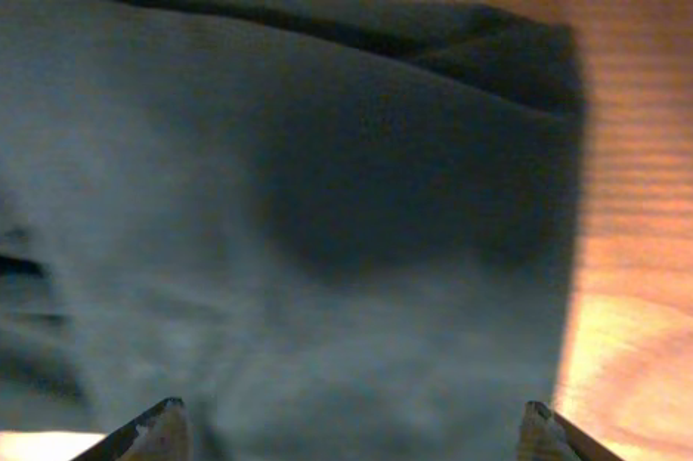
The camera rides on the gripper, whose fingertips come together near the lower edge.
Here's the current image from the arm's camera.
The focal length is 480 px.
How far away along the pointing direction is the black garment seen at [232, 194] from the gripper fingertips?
That'd be 7.5 cm.
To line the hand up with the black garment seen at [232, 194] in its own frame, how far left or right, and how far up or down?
Shift 3.9 cm left and 2.8 cm up.
